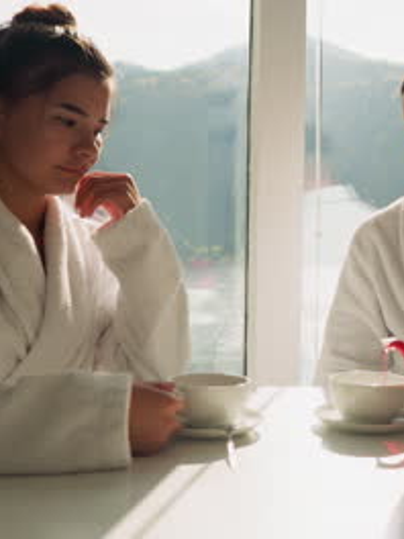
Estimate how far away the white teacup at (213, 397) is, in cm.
114.0
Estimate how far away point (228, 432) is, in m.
1.13
